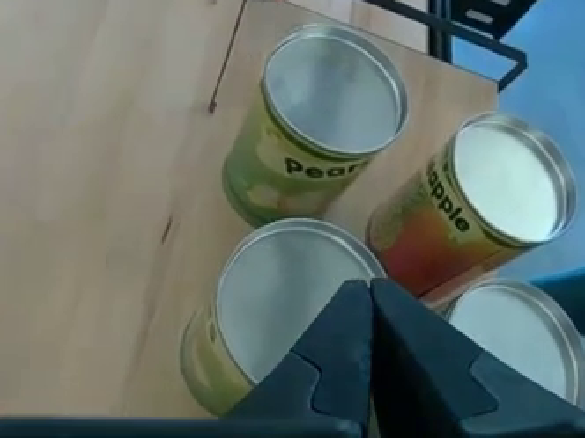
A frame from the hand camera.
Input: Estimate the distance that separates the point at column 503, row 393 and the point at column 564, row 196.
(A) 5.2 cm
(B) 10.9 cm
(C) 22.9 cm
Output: (C)
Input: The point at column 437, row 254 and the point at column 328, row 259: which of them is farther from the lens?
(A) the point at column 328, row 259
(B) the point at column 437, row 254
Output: (B)
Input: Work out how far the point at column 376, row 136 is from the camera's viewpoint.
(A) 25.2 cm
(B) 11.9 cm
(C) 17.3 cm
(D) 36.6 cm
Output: (A)
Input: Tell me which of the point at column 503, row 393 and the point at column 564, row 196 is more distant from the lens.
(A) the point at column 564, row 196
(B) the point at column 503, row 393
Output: (A)
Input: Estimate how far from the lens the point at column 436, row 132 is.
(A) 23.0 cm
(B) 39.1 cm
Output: (B)
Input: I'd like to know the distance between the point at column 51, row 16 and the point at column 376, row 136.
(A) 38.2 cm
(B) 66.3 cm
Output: (A)
